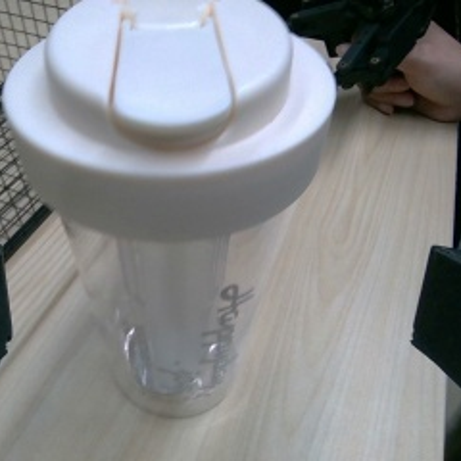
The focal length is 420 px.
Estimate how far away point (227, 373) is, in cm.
19.5
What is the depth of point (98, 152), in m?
0.086
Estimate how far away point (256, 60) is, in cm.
9.2
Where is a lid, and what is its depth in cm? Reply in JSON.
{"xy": [168, 98], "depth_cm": 8.4}
